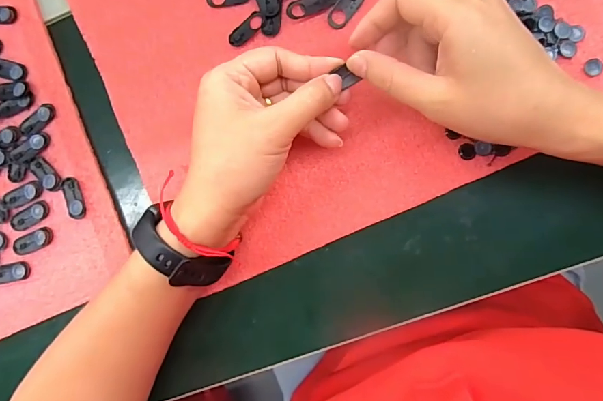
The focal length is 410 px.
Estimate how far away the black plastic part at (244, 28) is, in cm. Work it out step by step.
Endpoints: (230, 44), (262, 16)
Actual size ≈ 3.0 cm
Size in the image = √((262 - 230)² + (44 - 16)²) = 43 px
Depth = focal length · actual size / size in the image = 410 · 3.0 / 43 = 28.6 cm
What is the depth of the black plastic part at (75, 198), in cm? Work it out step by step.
Endpoints: (67, 177), (80, 219)
Actual size ≈ 3.2 cm
Size in the image = √((80 - 67)² + (219 - 177)²) = 44 px
Depth = focal length · actual size / size in the image = 410 · 3.2 / 44 = 29.8 cm
